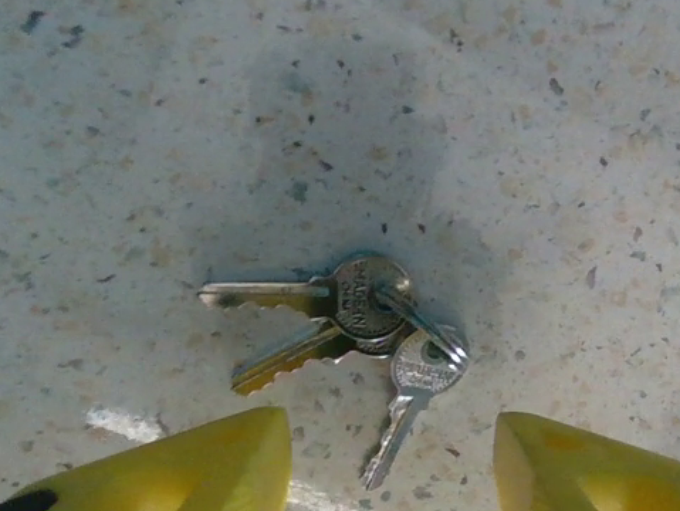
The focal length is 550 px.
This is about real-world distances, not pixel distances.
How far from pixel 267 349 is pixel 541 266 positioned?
0.056m

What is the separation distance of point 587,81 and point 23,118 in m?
0.100

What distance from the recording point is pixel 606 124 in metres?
0.099

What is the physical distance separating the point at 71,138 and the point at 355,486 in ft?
0.287

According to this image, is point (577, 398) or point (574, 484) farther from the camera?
point (577, 398)

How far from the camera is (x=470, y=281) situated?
0.107 m

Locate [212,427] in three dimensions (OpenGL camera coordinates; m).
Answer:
(-0.019, -0.025, -0.083)

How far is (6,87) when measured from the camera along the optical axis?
97 millimetres

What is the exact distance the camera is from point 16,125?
0.099 metres

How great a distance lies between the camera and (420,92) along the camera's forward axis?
0.098m

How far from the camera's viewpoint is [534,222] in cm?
10.4

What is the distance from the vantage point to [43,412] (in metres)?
0.113

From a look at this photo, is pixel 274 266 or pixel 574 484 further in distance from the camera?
pixel 274 266

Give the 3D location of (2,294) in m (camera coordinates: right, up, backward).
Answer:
(-0.062, -0.007, -0.106)

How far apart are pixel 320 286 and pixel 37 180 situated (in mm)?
53

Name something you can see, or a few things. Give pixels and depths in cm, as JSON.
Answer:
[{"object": "keys", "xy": [348, 314], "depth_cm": 10.6}, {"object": "desk", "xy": [639, 110], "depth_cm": 9.9}]

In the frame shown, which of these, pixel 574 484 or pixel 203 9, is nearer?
pixel 574 484

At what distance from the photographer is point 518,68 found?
0.317 feet
